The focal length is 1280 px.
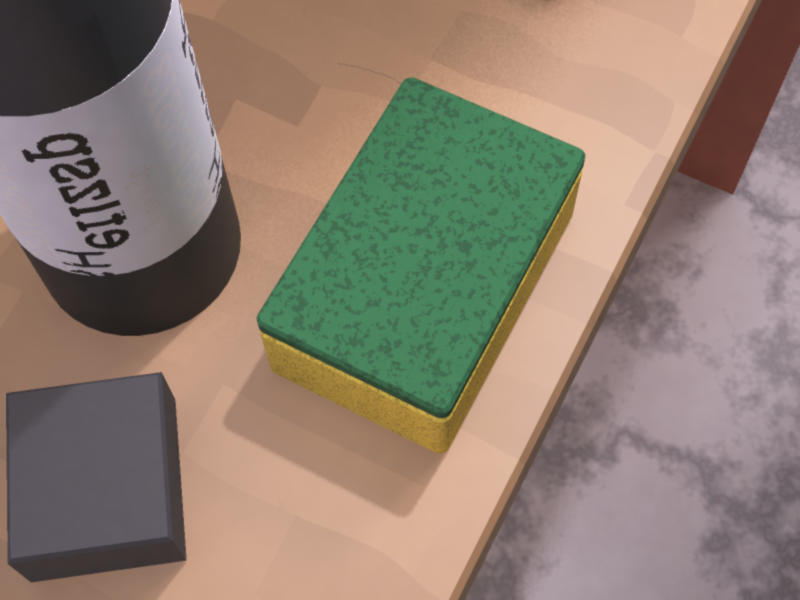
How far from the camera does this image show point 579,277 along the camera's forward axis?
375 mm

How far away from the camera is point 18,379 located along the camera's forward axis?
0.36 m

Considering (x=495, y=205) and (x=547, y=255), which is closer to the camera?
(x=495, y=205)

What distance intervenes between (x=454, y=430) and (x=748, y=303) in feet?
3.41

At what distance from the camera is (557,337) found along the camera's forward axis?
367mm

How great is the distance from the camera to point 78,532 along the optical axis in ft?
1.05

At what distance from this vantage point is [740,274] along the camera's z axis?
133.8cm

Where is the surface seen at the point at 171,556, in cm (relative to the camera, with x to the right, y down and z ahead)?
(-6.0, 6.7, 33.4)

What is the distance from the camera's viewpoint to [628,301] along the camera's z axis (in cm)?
132.7

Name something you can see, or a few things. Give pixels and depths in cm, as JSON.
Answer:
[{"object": "sponge", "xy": [421, 263], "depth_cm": 33.8}]

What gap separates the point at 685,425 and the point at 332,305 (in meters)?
0.99

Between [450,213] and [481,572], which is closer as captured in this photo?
[450,213]

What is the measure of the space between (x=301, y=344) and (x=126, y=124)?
0.256ft

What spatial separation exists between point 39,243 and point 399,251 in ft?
0.30

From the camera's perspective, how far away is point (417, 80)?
0.36 metres

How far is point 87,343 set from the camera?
36.8 cm

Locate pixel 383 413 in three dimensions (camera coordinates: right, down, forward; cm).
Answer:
(-0.4, 3.0, 34.4)

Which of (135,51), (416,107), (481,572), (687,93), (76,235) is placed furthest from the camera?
(481,572)
